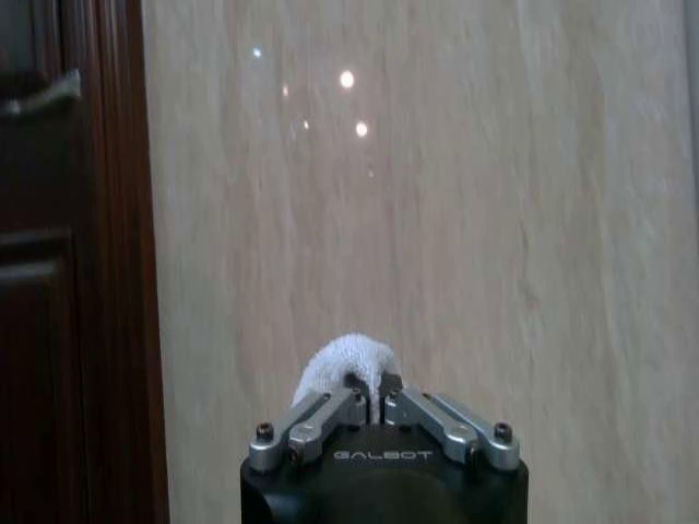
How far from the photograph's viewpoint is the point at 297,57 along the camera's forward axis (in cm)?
32.5

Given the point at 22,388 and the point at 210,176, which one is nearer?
the point at 210,176

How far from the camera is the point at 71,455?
1.540 ft

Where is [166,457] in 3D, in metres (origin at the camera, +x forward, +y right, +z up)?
(0.342, -0.184, -0.140)

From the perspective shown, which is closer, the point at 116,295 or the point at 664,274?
the point at 664,274

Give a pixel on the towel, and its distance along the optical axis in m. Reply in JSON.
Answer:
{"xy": [347, 365], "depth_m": 0.175}

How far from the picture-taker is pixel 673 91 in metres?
0.27

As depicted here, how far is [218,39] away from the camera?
338 millimetres

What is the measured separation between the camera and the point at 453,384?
298 mm

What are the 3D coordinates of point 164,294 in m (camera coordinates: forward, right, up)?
(0.344, -0.186, -0.020)

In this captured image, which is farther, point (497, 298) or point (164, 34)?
point (164, 34)

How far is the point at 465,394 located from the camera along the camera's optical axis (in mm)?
296

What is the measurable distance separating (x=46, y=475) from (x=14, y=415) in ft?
0.26

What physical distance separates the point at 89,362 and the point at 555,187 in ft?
1.86

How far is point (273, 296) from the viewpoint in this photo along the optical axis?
32.7cm

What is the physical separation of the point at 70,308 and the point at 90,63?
263 mm

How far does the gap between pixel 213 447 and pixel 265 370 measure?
0.08m

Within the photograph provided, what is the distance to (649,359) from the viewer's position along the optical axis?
27.2 cm
